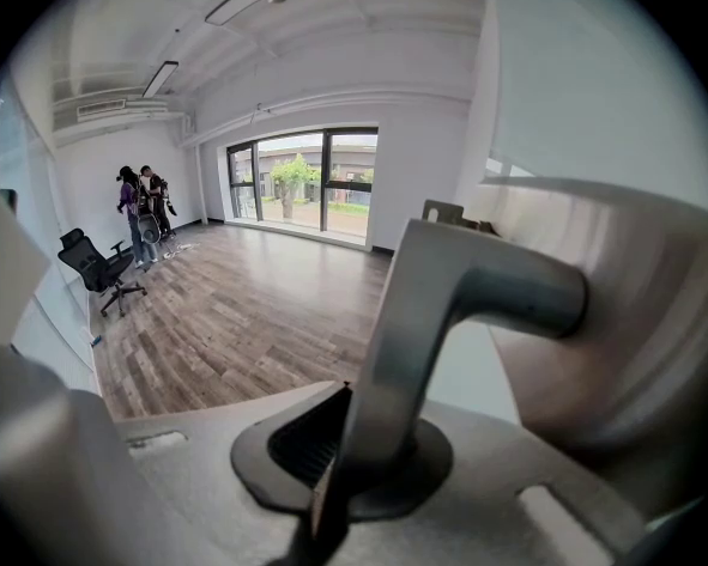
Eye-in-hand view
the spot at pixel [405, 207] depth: 88in
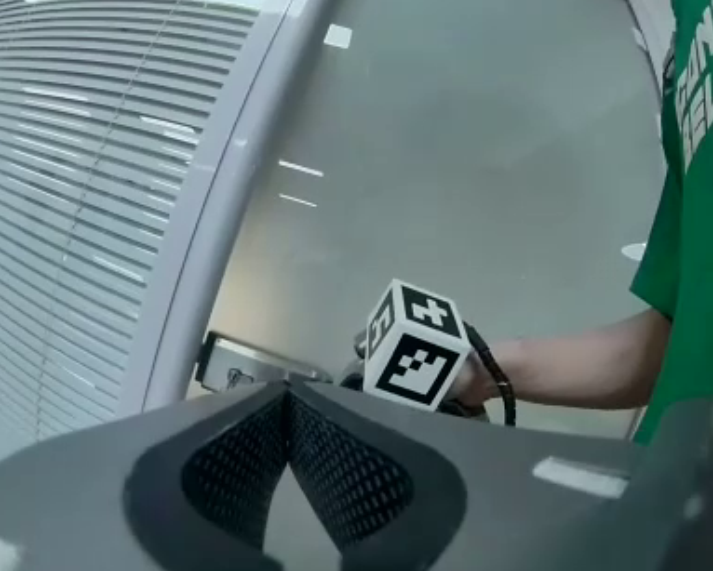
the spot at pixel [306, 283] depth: 13in
